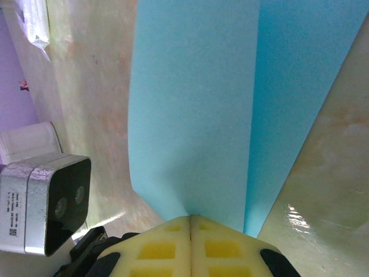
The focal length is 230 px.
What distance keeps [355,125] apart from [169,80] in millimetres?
75

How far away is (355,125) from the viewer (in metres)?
0.066

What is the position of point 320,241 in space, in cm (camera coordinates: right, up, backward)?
(5.1, -3.9, -8.4)

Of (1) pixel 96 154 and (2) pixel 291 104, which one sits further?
(1) pixel 96 154

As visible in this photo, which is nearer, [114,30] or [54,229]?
[54,229]

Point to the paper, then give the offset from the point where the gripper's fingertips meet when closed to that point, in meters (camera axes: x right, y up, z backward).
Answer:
[196,103], offset (0.003, 0.052, -0.009)

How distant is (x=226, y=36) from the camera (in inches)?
3.41

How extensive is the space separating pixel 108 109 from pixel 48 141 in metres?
0.304

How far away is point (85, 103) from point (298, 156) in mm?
237

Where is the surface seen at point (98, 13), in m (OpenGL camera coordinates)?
(-0.067, 0.097, -0.172)

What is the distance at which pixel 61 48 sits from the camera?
271mm

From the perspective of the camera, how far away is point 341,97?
6.7cm

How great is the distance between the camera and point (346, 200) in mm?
73

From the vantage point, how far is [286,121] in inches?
3.21

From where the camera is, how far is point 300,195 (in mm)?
86

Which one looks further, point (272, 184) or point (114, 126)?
point (114, 126)

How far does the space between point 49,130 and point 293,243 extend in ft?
1.570

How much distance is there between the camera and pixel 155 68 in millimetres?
109
